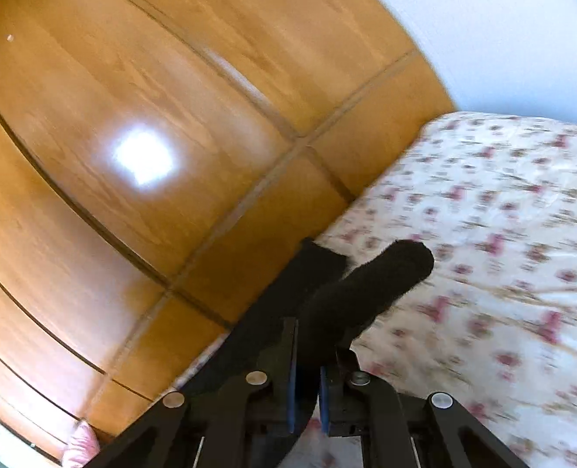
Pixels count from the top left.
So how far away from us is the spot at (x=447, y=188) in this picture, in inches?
12.9
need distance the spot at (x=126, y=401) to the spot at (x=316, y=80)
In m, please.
0.991
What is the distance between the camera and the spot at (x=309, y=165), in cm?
50.7
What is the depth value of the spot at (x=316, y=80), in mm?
453
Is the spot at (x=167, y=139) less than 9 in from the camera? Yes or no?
no
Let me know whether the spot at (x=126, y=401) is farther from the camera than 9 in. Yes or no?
yes
